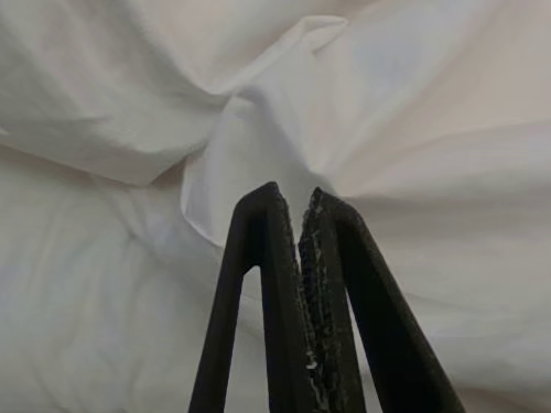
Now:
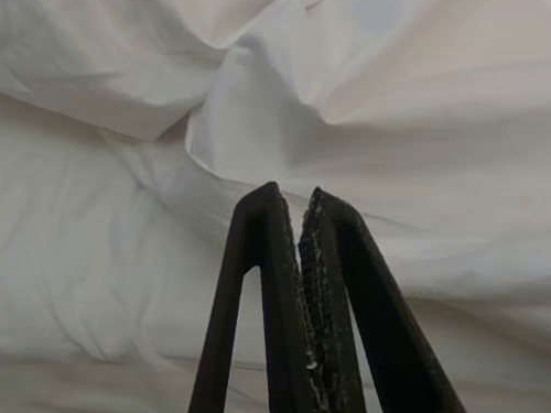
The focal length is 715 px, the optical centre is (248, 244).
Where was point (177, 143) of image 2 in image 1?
[173, 192]
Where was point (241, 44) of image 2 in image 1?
[243, 96]
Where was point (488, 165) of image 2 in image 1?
[518, 231]
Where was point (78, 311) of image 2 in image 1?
[65, 374]
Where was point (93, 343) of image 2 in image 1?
[80, 409]
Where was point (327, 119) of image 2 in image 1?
[339, 186]
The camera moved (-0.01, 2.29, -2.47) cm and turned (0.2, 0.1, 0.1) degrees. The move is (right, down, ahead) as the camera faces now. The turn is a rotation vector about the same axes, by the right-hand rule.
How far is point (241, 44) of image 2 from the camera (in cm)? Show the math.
Same point in image 1: (243, 96)
Lens distortion: small
Without the rotation = (243, 96) rotated by (-0.2, -0.1, -0.1) degrees = (242, 99)
Shift in y = 99 − 44 = 55 px
Pixels from centre = 99 − 244 = -145 px
Depth = (focal length × move down − pixels from centre × move ahead) / shift = (715 × 2.29 − (-145) × (-2.47)) / 55 = (1637.35 − 358.15) / 55 = 1279.2 / 55 = 23.3 cm
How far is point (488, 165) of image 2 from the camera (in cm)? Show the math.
Same point in image 1: (518, 231)
Lens distortion: small
Without the rotation = (518, 231) rotated by (-0.2, -0.1, -0.1) degrees = (517, 233)
Shift in y = 233 − 165 = 68 px
Pixels from centre = 233 − 244 = -11 px
Depth = (focal length × move down − pixels from centre × move ahead) / shift = (715 × 2.29 − (-11) × (-2.47)) / 68 = (1637.35 − 27.17) / 68 = 1610.18 / 68 = 23.7 cm
